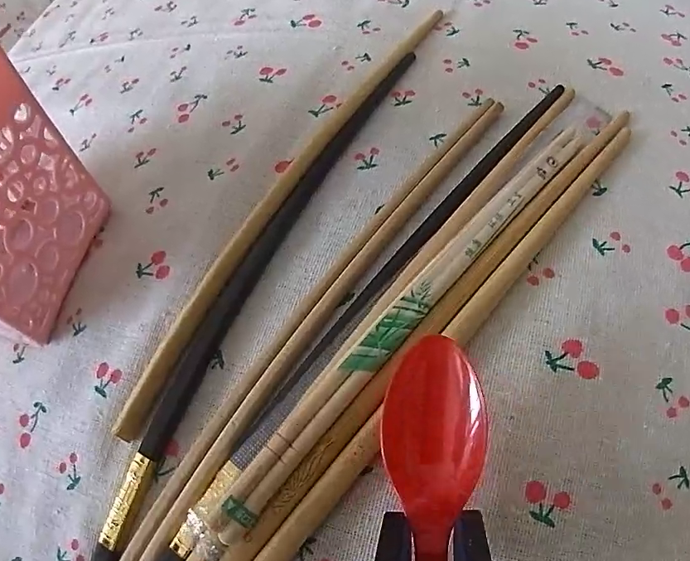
Q: Is the chopsticks at (x=349, y=329) out past 7.2cm from the camera? True or false?
A: True
Q: What distance is the spot at pixel (x=265, y=268) from the camera at? In cm, please.
A: 17.5cm
Q: With the spot at pixel (x=50, y=396) as zero, what's the depth of the spot at pixel (x=482, y=84)? In cm, please.
A: 4.0cm
Q: Is the spot at pixel (x=518, y=245) less than 7cm out from the lens? True or false?
A: False
Q: Between the chopsticks at (x=349, y=329) and the spot at pixel (x=50, y=396), how far is it? In cm, please.
A: 11.7cm
Q: Which object has the greater depth, the spot at pixel (x=31, y=304) or the spot at pixel (x=202, y=159)?
A: The spot at pixel (x=202, y=159)
Q: Tell me if the spot at pixel (x=587, y=243) is nearer to the camera than 30cm. True or false?
A: True
